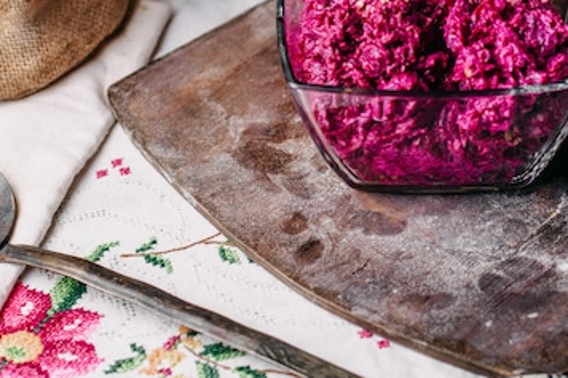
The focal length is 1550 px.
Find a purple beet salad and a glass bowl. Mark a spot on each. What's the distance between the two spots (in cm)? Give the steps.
Purple beet salad: at (431, 51), depth ≈ 64.7 cm
Glass bowl: at (445, 117), depth ≈ 61.6 cm
Difference in the image plane ≈ 2.7 cm
Depth difference = 64.7 - 61.6 = 3.1 cm
Distance = sqrt(difference in the image plane^2 + depth difference^2) = sqrt(2.7^2 + 3.1^2) = 4.1 cm
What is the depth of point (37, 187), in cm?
66.6
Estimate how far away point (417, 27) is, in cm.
63.9
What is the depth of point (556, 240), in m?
0.65
